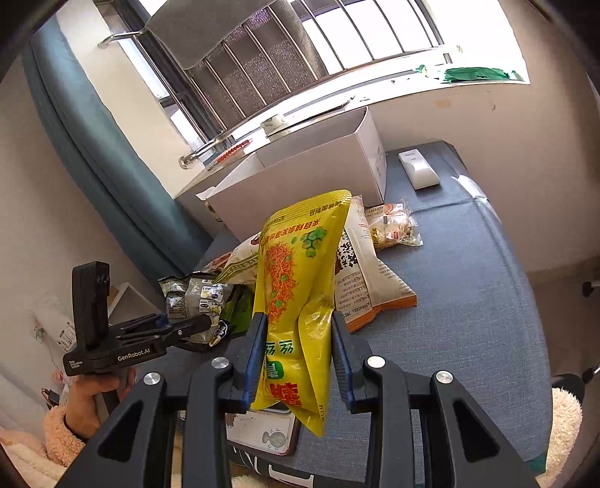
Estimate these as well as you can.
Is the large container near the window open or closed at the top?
Open at the top

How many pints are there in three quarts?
6 pints

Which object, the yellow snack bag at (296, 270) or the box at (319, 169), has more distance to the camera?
box

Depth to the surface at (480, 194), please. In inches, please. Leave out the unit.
9.5

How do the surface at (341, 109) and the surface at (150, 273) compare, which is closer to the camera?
surface at (341, 109)

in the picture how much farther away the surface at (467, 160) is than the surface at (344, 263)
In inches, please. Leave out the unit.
7.2

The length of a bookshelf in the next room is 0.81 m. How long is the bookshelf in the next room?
The bookshelf is 0.81 m long.

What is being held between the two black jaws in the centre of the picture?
It is a shiny snack packet with printed writing on it.

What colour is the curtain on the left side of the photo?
The curtain is a dull blue-teal colour.

